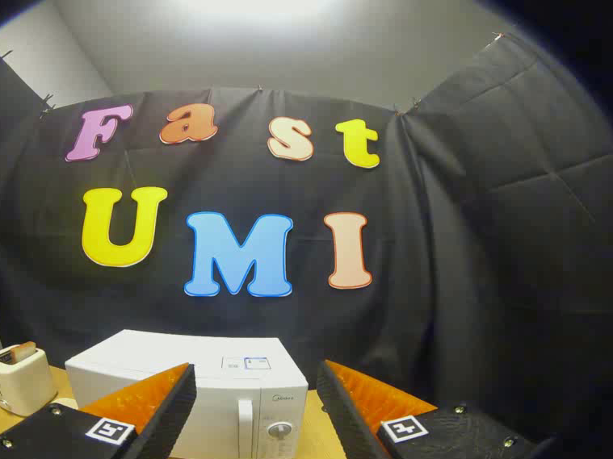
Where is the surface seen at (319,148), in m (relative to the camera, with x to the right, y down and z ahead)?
(0.059, -0.360, 0.987)

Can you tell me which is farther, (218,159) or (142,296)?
(218,159)

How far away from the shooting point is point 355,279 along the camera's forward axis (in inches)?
33.63

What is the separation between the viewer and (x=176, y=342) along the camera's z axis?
436 mm

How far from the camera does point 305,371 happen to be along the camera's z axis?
0.738 metres

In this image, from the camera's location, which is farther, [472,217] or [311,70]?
[311,70]

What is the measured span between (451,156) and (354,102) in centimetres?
55.1

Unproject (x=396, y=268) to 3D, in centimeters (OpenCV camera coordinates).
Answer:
(32.1, 14.5, 88.4)

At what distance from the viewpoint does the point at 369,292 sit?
2.798 ft

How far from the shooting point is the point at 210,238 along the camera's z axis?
78.4 cm

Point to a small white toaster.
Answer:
(17,378)

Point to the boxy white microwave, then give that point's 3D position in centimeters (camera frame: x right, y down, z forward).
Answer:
(216,413), at (-11.4, 29.1, 26.5)

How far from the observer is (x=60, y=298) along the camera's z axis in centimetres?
56.4

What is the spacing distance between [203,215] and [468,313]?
907 millimetres

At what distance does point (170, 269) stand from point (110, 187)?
1.371ft

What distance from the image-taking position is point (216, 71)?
1144 millimetres

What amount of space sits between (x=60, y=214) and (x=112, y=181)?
247 mm

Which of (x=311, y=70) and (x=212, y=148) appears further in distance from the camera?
(x=311, y=70)

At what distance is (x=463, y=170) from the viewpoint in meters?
0.807
